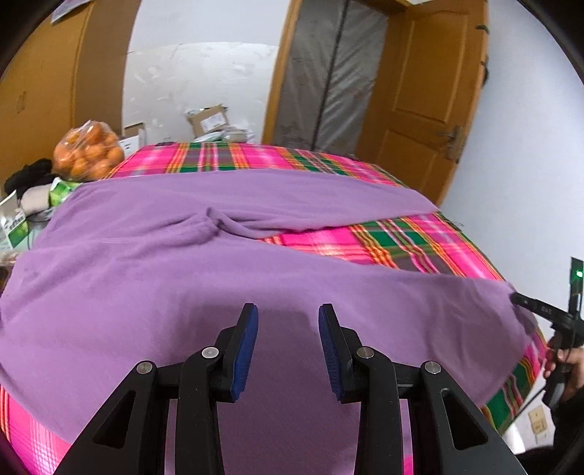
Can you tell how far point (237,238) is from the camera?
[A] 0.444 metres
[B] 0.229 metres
[B] 0.229 metres

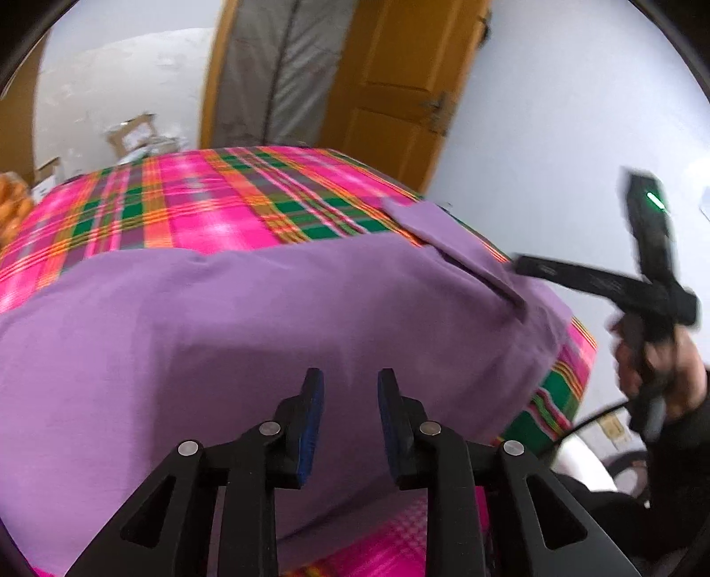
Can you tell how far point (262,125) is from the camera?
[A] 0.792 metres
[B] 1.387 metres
[B] 1.387 metres

